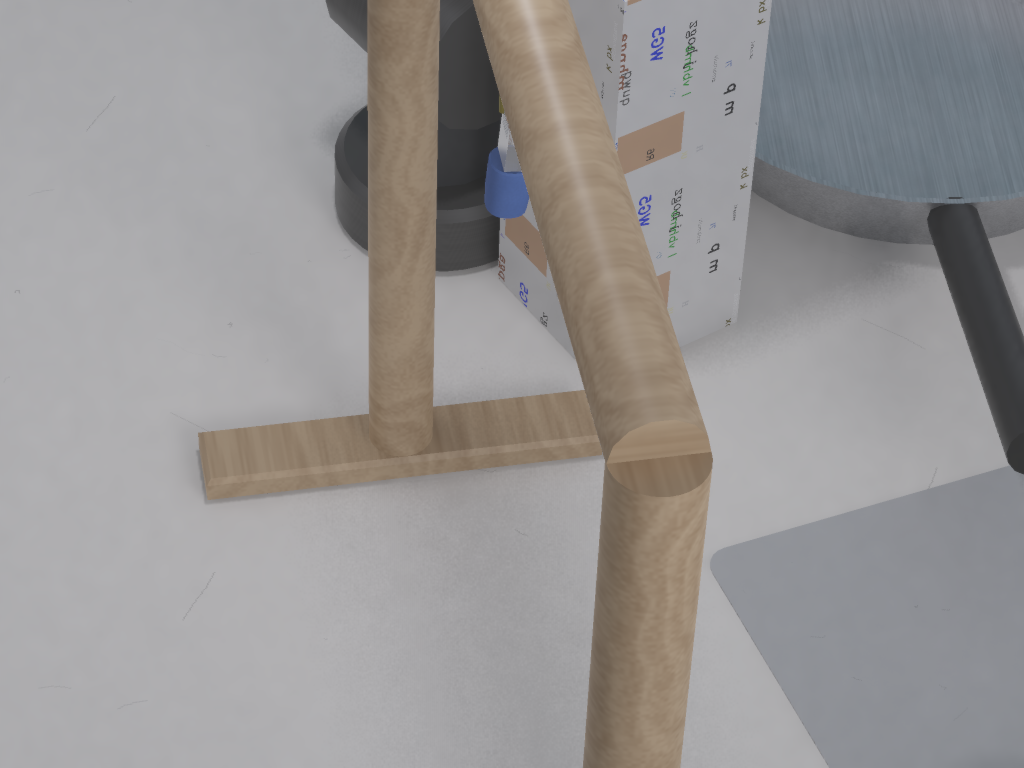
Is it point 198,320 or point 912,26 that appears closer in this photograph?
point 198,320

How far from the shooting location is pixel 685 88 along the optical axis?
4.002ft

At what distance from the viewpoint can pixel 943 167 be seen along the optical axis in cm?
140.7

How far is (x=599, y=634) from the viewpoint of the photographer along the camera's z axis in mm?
785

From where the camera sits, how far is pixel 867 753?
117.2 centimetres

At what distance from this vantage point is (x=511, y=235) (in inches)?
52.18

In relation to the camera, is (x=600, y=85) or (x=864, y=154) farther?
(x=864, y=154)

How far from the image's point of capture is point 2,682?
1185 millimetres

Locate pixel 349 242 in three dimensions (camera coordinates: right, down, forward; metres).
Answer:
(-0.070, -0.061, 1.366)

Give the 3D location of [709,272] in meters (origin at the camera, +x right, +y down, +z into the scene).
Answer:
(0.082, -0.046, 1.304)

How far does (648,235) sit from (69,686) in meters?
0.292

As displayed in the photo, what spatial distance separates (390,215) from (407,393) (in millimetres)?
93

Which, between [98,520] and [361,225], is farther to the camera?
[361,225]

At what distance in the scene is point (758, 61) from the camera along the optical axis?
1235 mm

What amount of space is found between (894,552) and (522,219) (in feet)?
0.688

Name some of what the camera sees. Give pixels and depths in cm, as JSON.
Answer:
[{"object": "plug", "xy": [505, 178], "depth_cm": 92.3}]

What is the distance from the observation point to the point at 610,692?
0.794 m

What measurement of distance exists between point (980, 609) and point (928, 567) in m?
0.028
